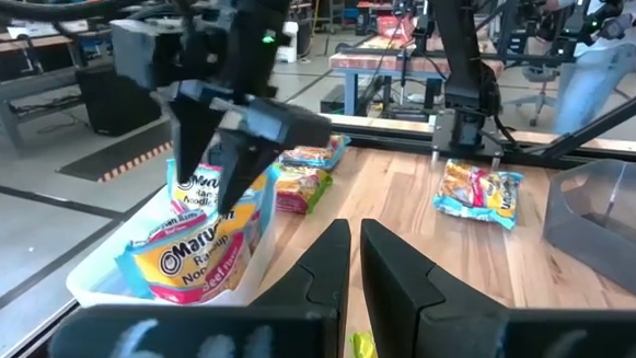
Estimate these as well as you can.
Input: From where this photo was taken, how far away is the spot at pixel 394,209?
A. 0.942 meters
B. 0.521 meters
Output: B
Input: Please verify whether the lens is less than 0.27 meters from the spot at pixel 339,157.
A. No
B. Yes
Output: A
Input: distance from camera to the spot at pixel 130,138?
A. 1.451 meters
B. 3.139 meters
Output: B
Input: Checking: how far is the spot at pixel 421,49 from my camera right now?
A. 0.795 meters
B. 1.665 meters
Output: B
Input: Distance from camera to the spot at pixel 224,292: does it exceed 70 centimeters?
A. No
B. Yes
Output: A
